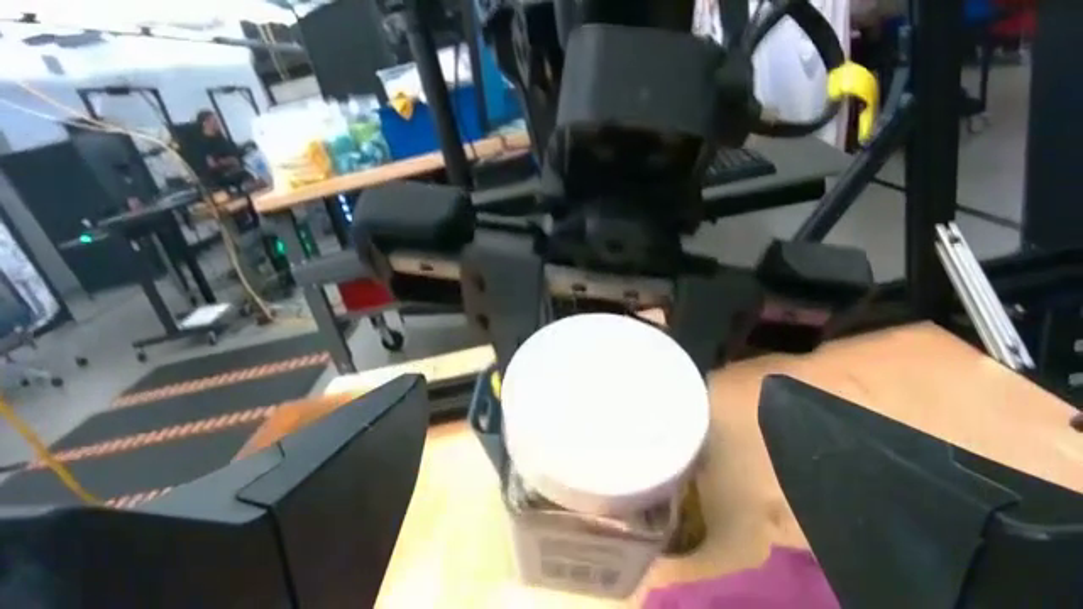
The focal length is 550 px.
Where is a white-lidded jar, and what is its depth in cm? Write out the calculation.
Position in the image: (603, 391)
Opposite edges: (508, 455), (698, 455)
Size in the image = 698 - 508 = 190 px
Actual size ≈ 3.8 cm
Distance from the camera = focal length × actual size / size in the image = 550 × 3.8 / 190 = 11.0 cm
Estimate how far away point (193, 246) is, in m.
4.254
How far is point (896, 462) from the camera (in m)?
0.071
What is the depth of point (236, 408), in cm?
279.2
